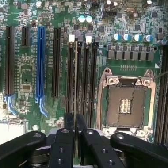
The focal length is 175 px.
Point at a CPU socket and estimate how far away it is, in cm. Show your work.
Location: (129, 102)
Edges: (97, 100), (153, 104)
Apparent span = sqrt((153 - 97)**2 + (104 - 100)**2) = 56 px
Physical span ~ 7.6 cm
Depth = focal length * physical span / apparent span = 175 * 7.6 / 56 = 23.8 cm
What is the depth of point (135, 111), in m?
0.234
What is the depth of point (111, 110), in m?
0.233
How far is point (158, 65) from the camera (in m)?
0.229
